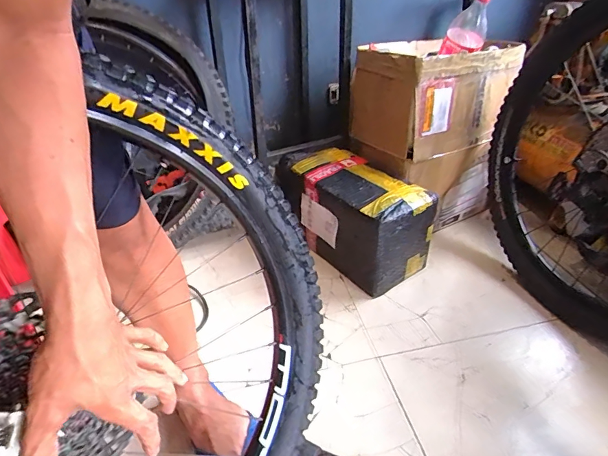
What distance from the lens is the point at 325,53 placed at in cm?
124.0

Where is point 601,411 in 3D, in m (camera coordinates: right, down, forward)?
(0.543, 0.335, 0.715)

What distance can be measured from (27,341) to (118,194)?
0.548 feet

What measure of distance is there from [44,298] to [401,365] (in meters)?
0.673

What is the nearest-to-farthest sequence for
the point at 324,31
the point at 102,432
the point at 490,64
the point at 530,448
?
the point at 102,432
the point at 530,448
the point at 490,64
the point at 324,31

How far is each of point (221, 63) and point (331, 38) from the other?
33.3 cm

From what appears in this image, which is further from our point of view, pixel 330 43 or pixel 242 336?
pixel 330 43

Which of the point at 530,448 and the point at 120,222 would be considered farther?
the point at 530,448

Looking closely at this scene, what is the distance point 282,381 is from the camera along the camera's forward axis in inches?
22.26

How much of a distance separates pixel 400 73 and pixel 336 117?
43.1cm

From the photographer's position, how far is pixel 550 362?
805 mm

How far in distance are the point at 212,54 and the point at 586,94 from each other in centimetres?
102.8

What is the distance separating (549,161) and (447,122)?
0.997 ft

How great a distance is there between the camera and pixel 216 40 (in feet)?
3.605

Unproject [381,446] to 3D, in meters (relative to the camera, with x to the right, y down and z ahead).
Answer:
(0.134, 0.373, 0.687)

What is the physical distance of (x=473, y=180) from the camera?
1.097 m

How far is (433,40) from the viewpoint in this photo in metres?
1.173

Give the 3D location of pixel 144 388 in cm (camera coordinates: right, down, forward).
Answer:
(-15.1, 15.2, 39.1)

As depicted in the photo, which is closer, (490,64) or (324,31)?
(490,64)

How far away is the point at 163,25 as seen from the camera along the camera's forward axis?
995mm

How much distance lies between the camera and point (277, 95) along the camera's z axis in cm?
129.5

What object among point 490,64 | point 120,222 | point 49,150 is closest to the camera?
point 49,150

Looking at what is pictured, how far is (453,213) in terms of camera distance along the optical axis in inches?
48.28
